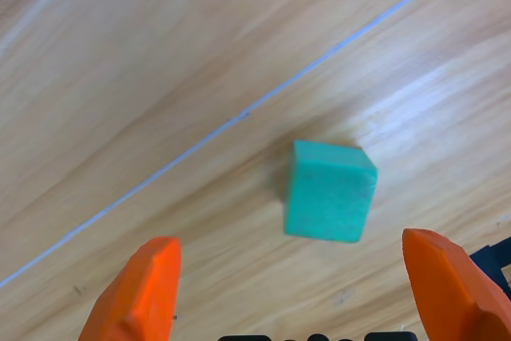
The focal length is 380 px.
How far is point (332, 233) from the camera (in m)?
0.20
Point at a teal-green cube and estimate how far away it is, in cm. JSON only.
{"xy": [333, 178], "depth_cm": 18.4}
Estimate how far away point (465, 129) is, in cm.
21.1
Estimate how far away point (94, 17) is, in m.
0.19
